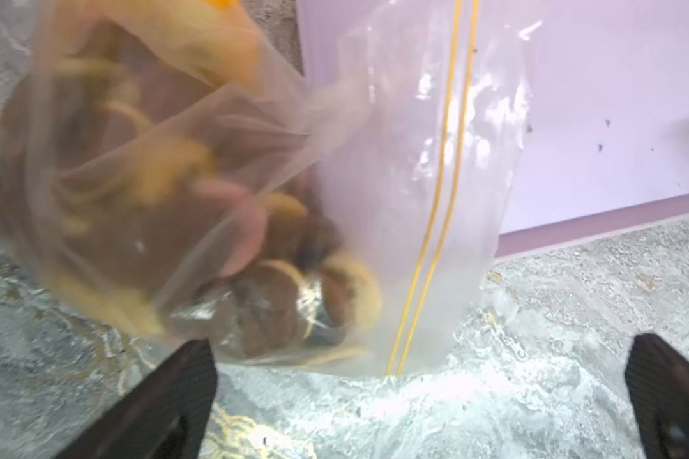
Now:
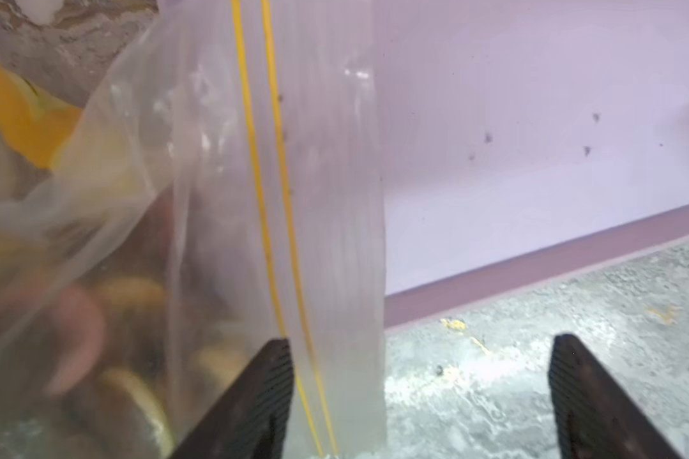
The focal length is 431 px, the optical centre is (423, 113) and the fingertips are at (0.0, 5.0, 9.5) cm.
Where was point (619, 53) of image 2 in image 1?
[625, 76]
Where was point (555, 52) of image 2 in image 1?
[581, 69]
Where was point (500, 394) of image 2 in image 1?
[525, 337]
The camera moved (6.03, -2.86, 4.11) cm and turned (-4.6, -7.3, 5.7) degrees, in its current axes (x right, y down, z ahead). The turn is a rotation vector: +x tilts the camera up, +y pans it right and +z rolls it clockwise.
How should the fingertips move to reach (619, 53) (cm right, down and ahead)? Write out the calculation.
In image 1: (625, 76)
Lens distortion: small
Without the rotation = (625, 76) rotated by (4.6, 7.3, -5.7) degrees = (693, 12)
Shift in x = 693 - 619 = 74 px
Pixels from centre = 693 - 423 = 270 px
Depth = (focal length * move right - pixels from centre * move ahead) / shift = (431 * 6.03 - 270 * 4.11) / 74 = (2598.93 - 1109.7) / 74 = 1489.23 / 74 = 20.1 cm
Right of the camera = (x - centre x) * depth / focal length = (619 - 423) * 20.1 / 431 = 9.1 cm
Down from the camera = (y - centre y) * depth / focal length = (53 - 113) * 20.1 / 431 = -2.8 cm
From the fingertips = (right, down, depth) - fingertips = (9.1, -2.8, 20.1) - (0.0, 5.0, 9.5) = (9.1, -7.8, 10.6) cm
Would the fingertips close on that exact spot? no
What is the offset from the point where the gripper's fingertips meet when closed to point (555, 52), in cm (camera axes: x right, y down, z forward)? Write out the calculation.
In image 1: (581, 69)
Lens distortion: small
Without the rotation = (581, 69) rotated by (4.6, 7.3, -5.7) degrees = (642, 11)
Shift in x = 642 - 555 = 87 px
Pixels from centre = 642 - 423 = 219 px
Depth = (focal length * move right - pixels from centre * move ahead) / shift = (431 * 6.03 - 219 * 4.11) / 87 = (2598.93 - 900.09) / 87 = 1698.84 / 87 = 19.5 cm
Right of the camera ~ 6.0 cm
Down from the camera ~ -2.6 cm
From the fingertips = (right, down, depth) - fingertips = (6.0, -2.6, 19.5) - (0.0, 5.0, 9.5) = (6.0, -7.6, 10.0) cm
Would the fingertips close on that exact spot? no
